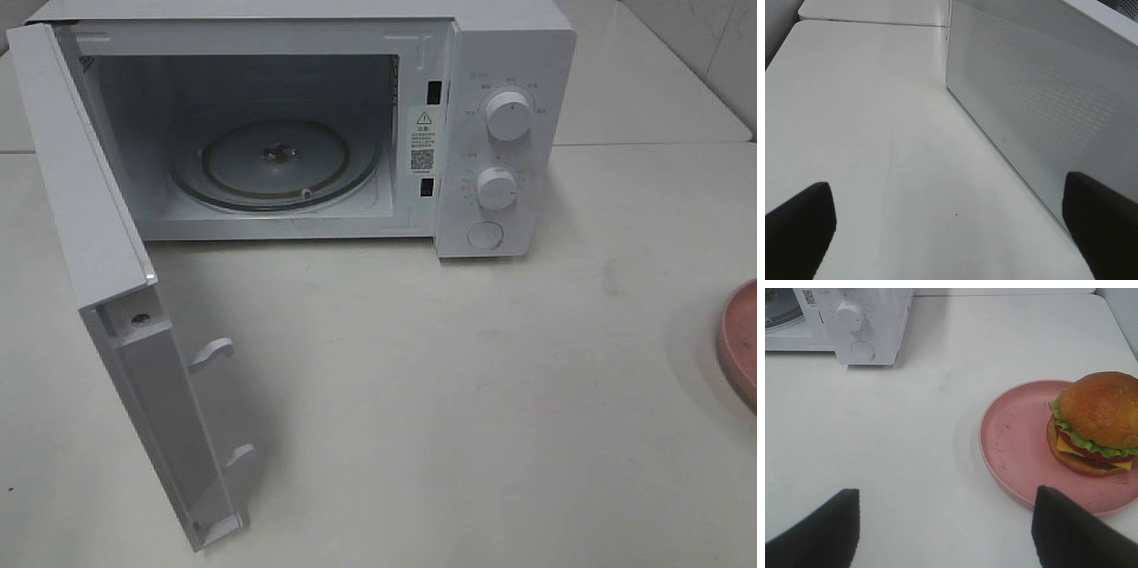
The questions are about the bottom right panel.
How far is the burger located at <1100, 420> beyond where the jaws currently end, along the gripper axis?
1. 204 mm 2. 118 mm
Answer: 1
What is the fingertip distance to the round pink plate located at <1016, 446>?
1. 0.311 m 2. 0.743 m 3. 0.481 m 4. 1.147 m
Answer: 1
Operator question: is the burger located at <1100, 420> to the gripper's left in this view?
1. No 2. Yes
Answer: 1
